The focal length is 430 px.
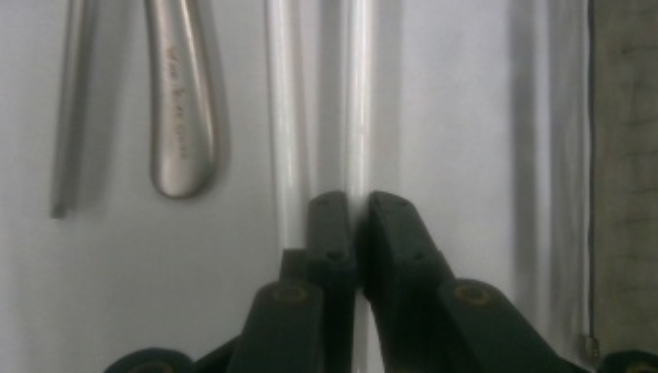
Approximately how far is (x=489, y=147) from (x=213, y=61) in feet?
0.271

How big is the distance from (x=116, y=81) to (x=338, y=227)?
7.9cm

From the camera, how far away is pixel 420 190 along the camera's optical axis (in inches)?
4.96

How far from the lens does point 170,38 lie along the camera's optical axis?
0.112 m

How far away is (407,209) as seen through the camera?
8.7cm

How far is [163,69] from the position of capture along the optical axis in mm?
113

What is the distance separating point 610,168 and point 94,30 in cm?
14.6

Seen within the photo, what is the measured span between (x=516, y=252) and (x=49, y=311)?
14.0 cm

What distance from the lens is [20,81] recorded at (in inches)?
4.45

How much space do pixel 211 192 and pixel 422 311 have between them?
2.90 inches

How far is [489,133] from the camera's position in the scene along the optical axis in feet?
0.414

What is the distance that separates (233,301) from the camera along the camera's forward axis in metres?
0.124

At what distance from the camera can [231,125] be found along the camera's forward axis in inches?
4.67

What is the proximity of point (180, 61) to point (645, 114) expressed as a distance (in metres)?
0.118

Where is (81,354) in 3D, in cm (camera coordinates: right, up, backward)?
(-7.3, -5.0, -12.2)

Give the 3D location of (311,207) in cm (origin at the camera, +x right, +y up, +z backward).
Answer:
(-0.4, -0.5, -8.8)

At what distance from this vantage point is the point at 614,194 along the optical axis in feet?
0.388

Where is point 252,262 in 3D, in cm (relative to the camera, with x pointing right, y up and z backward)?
(-2.2, -2.2, -12.4)
